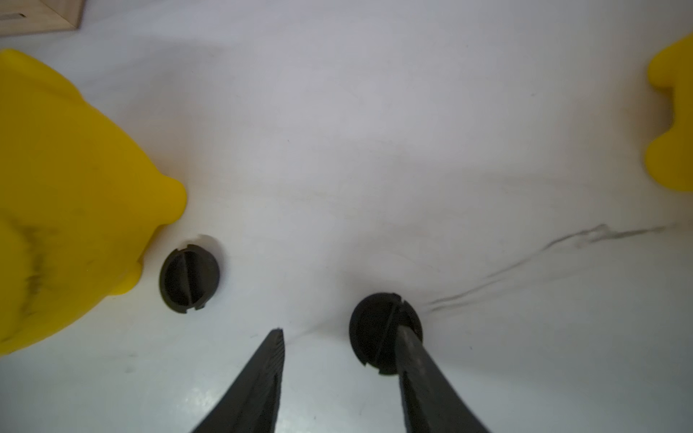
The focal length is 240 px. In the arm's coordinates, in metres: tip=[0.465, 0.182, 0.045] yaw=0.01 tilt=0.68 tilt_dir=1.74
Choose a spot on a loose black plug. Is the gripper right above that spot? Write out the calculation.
Loose black plug: pixel (378, 330)
Going straight down, the gripper lands at: (346, 327)
Error right in the image ≈ 0.016 m
Error up in the image ≈ -0.001 m
Image right, in the arm's axes = (cos(yaw), sin(yaw)) = (cos(0.01), sin(0.01)) = (1.000, 0.010)
Image up, in the arm's axes = (-sin(yaw), cos(yaw)) = (-0.010, 1.000)
Move = error right × image right + error up × image up = 0.016 × (1.000, 0.010) + (-0.001) × (-0.010, 1.000) = (0.016, -0.001) m
Goal = tip + move = (0.465, 0.182) + (0.016, -0.001) = (0.481, 0.181) m
Distance to move = √(0.016² + (-0.001)²) = 0.016 m
Lined up (within 0.02 m)? 0.016 < 0.02, so yes
